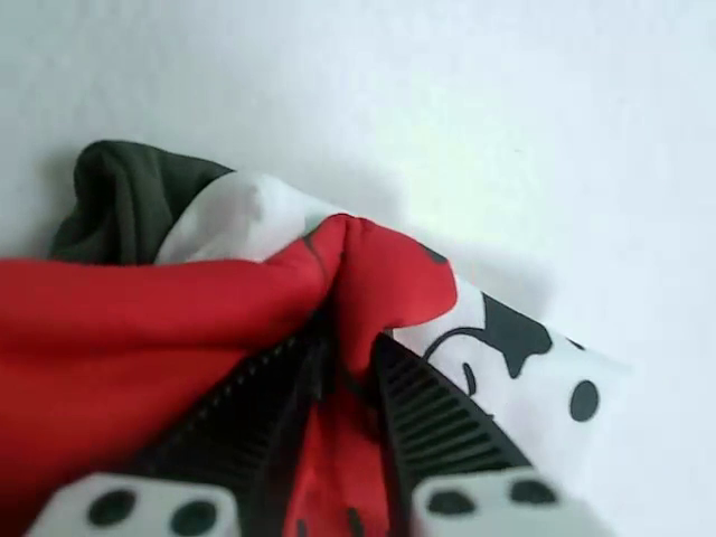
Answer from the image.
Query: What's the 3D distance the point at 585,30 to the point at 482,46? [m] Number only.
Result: 0.035
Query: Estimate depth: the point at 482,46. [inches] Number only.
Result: 5.5
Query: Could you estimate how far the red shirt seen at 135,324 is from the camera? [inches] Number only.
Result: 3.9
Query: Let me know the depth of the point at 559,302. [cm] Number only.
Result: 17.0
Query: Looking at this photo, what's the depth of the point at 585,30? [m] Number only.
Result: 0.148
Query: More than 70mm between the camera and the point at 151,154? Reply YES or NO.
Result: YES.
